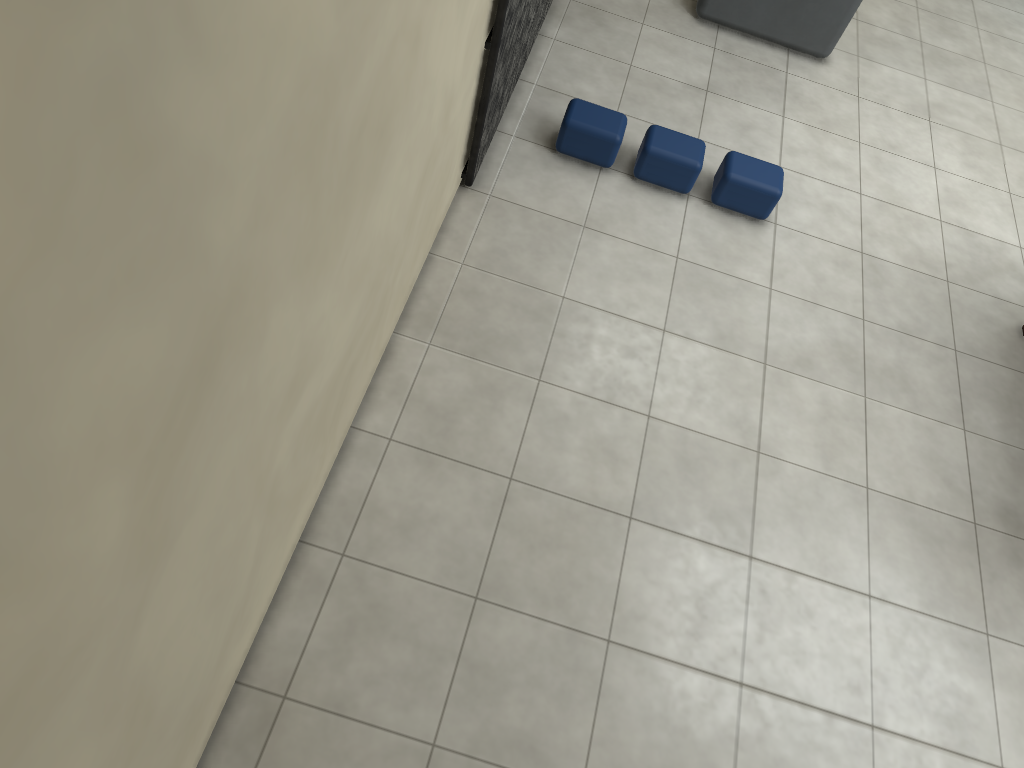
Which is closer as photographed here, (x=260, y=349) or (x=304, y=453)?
(x=260, y=349)

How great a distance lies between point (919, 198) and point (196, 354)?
10.715 feet

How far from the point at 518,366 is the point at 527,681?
938 mm

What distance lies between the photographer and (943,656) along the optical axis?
6.984ft

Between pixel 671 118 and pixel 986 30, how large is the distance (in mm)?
2375

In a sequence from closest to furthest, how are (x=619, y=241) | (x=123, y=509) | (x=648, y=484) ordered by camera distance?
(x=123, y=509) < (x=648, y=484) < (x=619, y=241)

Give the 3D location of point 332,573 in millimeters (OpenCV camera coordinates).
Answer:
(-453, 478, 1926)

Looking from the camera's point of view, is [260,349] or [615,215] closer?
[260,349]

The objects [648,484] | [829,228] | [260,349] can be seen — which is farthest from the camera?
[829,228]

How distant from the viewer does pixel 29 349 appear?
0.602 metres

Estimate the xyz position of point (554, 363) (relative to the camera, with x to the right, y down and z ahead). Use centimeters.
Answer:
(13.5, -6.5, 242.0)

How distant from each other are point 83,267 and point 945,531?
2482 mm

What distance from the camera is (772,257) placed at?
2892mm

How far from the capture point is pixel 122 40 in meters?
0.592

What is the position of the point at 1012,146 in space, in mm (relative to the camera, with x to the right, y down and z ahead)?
(2397, -1137, 3654)

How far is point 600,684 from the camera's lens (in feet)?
6.250

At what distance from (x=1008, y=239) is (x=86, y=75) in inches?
143.09

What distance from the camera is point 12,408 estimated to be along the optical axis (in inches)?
23.83

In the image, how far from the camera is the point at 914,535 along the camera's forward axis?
7.644 feet

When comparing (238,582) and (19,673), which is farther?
(238,582)

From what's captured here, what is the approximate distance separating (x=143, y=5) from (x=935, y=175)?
359.7 centimetres

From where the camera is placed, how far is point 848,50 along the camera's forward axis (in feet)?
12.621

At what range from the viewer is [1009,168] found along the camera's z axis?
139.53 inches
